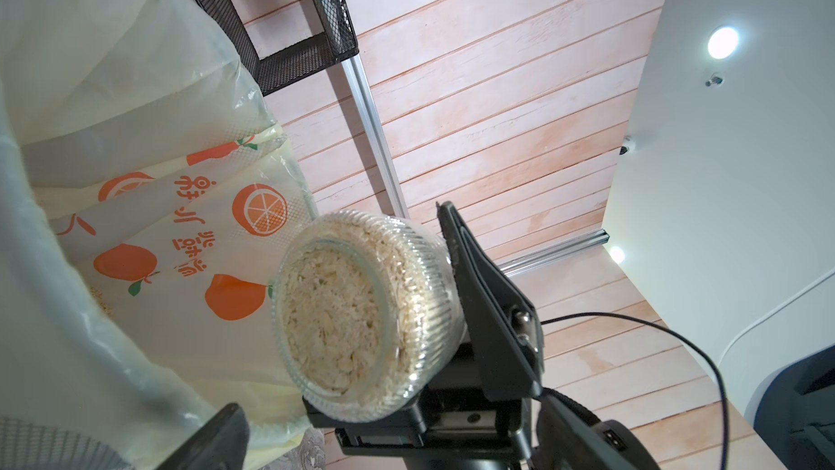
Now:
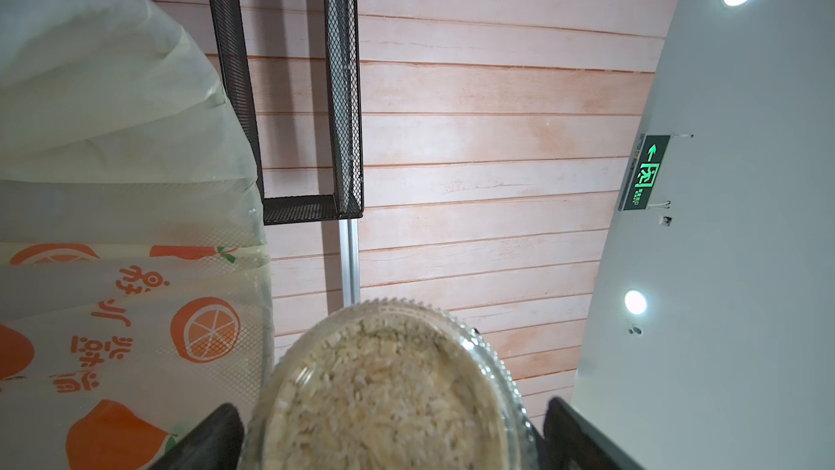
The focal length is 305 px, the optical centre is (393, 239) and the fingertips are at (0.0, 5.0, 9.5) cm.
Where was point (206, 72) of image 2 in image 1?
out of view
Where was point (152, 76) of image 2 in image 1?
out of view
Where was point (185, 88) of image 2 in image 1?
out of view
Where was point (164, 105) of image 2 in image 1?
[118, 21]
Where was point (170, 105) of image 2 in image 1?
[123, 18]
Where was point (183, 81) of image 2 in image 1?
out of view
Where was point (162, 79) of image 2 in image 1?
out of view
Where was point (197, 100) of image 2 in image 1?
out of view
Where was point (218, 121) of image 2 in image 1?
[174, 12]
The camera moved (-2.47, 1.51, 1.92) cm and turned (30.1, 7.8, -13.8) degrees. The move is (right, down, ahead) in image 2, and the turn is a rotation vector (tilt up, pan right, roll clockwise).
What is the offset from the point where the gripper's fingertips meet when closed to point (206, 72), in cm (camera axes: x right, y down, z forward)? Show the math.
Match in image 1: out of view, so can't triangulate
Depth by eye ≈ 15.9 cm
Right of the camera ≈ -9.8 cm
Down from the camera ≈ -8.2 cm
From the fingertips = (right, down, depth) − fingertips = (-9.8, -8.2, 15.9) − (0.0, 5.0, 9.5) = (-9.8, -13.2, 6.4) cm
Between the fingers? no
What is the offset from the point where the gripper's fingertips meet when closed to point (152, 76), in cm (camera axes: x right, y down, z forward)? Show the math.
Match in image 1: out of view, so can't triangulate
Depth by eye ≈ 14.1 cm
Right of the camera ≈ -11.2 cm
Down from the camera ≈ -7.1 cm
From the fingertips = (right, down, depth) − fingertips = (-11.2, -7.1, 14.1) − (0.0, 5.0, 9.5) = (-11.2, -12.1, 4.6) cm
Between the fingers? no
